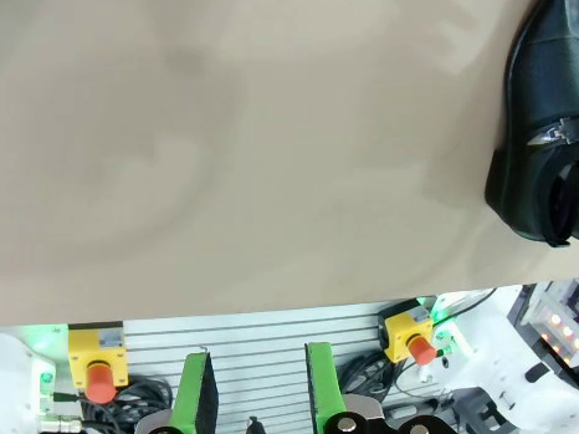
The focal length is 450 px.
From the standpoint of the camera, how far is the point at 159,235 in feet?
1.162

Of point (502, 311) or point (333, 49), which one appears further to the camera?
point (502, 311)

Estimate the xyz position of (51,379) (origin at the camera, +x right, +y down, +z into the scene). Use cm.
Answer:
(-32.4, 22.0, 52.9)

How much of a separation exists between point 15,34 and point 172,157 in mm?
145

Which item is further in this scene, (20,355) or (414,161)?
(20,355)

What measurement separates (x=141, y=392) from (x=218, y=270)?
335 millimetres

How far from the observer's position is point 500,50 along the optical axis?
1.238ft

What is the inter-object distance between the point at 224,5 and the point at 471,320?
0.689m

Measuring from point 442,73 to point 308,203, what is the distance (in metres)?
0.166

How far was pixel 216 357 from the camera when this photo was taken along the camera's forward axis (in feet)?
2.148

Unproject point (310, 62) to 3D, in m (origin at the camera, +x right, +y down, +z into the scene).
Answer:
(0.016, -0.115, 0.325)

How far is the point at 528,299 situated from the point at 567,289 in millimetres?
266

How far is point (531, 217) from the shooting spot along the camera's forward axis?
0.403 meters

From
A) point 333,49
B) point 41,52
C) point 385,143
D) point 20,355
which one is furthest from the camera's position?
point 20,355

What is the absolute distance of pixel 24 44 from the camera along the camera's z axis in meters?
0.243

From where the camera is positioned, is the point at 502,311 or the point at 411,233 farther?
the point at 502,311

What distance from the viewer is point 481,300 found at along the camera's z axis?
77.0 cm

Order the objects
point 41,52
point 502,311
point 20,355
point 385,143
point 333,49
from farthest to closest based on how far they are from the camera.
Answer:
point 502,311 > point 20,355 > point 385,143 > point 333,49 > point 41,52

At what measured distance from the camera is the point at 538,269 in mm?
596

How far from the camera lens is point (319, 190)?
38.8cm

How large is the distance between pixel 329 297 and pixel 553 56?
0.329 m

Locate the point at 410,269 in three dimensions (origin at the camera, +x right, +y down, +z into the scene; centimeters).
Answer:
(13.4, 5.6, 48.5)

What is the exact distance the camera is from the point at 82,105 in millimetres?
280
